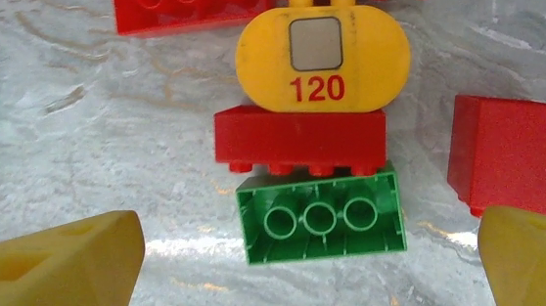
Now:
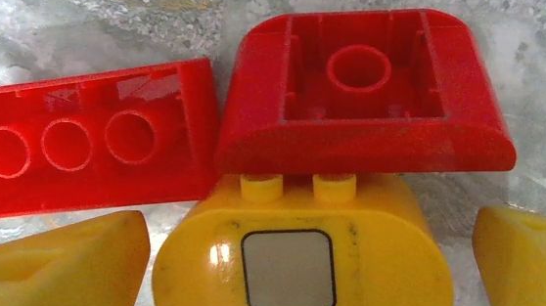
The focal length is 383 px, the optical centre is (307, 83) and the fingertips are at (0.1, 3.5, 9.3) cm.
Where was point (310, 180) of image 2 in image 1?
[329, 0]
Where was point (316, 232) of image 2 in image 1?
[332, 18]
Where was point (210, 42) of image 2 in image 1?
out of view
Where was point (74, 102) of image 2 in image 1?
out of view
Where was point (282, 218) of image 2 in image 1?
[312, 11]
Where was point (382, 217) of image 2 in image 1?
[369, 8]
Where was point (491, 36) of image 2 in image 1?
out of view
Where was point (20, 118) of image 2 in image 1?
out of view
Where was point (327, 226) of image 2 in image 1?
[338, 14]
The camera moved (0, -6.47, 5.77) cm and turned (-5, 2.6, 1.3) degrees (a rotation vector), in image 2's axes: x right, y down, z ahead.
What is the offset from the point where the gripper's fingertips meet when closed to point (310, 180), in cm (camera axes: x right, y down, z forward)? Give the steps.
In image 1: (329, 0)
Lens distortion: small
Corrected for the turn = (329, 0) rotated by (5, -2.6, -1.3) degrees = (310, -36)
Parallax in y = -36 - 180 = -216 px
Pixels from centre = -36 - 83 = -119 px
Depth = (focal length * move down - pixels from centre * move ahead) / parallax = (383 * (-6.47) - (-119) * 5.77) / (-216) = (-2478.01 - (-686.63)) / (-216) = -1791.38 / (-216) = 8.3 cm
Right of the camera = (x - centre x) * depth / focal length = (310 - 307) * 8.3 / 383 = 0.1 cm
Down from the camera = (y - centre y) * depth / focal length = (180 - 83) * 8.3 / 383 = 2.1 cm
From the fingertips = (right, down, depth) - fingertips = (0.1, 2.1, 8.3) - (0.1, 3.5, 9.3) = (0.0, -1.4, -1.0) cm
Between the fingers? maybe
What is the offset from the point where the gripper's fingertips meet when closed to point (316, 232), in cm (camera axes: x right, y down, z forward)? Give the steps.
In image 1: (332, 18)
Lens distortion: small
Corrected for the turn = (332, 18) rotated by (5, -2.6, -1.3) degrees = (313, -17)
Parallax in y = -17 - 232 = -249 px
Pixels from centre = -17 - 83 = -100 px
Depth = (focal length * move down - pixels from centre * move ahead) / parallax = (383 * (-6.47) - (-100) * 5.77) / (-249) = (-2478.01 - (-577)) / (-249) = -1901.01 / (-249) = 7.6 cm
Right of the camera = (x - centre x) * depth / focal length = (316 - 307) * 7.6 / 383 = 0.2 cm
Down from the camera = (y - centre y) * depth / focal length = (232 - 83) * 7.6 / 383 = 3.0 cm
From the fingertips = (right, down, depth) - fingertips = (0.2, 3.0, 7.6) - (0.1, 3.5, 9.3) = (0.1, -0.5, -1.7) cm
Between the fingers? maybe
